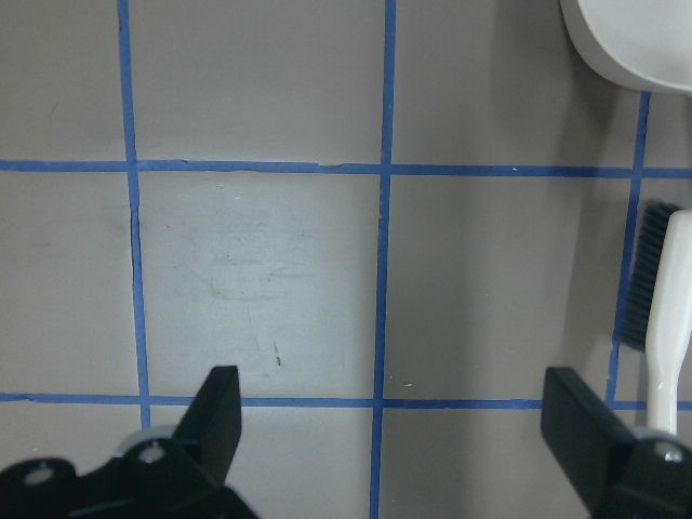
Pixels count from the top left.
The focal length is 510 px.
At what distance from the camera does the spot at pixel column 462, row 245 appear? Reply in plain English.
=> 490 millimetres from the camera.
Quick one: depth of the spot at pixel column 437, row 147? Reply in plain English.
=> Somewhere near 473 millimetres.
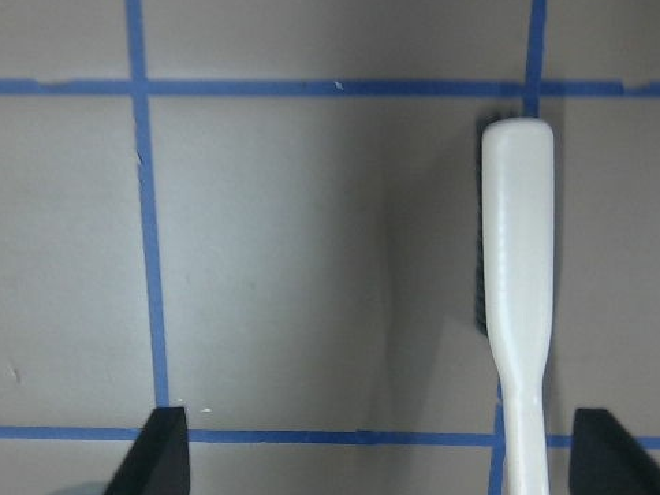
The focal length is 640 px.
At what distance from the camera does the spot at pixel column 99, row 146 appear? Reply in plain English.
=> 405 millimetres from the camera.
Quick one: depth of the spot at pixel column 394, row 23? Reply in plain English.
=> Somewhere near 382 millimetres.
